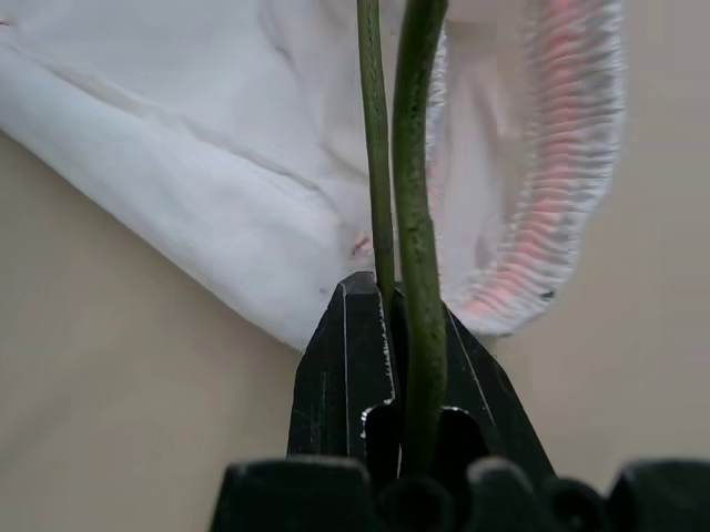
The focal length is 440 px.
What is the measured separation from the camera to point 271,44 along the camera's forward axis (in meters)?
0.15

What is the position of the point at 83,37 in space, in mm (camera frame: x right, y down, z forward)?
(-91, -78, 148)

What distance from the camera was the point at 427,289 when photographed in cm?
6.0

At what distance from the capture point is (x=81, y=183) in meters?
0.14

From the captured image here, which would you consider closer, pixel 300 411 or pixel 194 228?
pixel 300 411

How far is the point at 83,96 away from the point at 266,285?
0.293ft

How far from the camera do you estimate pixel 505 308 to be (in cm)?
10.8

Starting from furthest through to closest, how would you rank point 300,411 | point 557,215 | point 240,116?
point 240,116, point 557,215, point 300,411

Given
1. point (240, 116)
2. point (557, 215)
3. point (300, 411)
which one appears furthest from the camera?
point (240, 116)

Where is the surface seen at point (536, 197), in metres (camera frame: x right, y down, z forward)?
(0.048, -0.017, 0.112)

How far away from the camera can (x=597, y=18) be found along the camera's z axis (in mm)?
98

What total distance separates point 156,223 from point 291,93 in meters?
0.06

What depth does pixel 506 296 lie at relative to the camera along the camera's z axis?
0.11 metres

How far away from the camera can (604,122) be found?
0.10 meters

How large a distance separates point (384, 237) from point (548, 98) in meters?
0.07

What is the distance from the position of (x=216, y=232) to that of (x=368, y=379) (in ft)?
0.28

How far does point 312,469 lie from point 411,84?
0.05 m

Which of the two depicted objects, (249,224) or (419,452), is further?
(249,224)

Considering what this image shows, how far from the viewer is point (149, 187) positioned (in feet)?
0.43

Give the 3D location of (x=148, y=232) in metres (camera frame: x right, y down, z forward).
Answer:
(-0.060, -0.010, 0.131)

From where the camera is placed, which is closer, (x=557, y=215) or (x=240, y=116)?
(x=557, y=215)

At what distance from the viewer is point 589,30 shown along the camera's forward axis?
99 mm

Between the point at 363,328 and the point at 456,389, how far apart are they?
0.02m
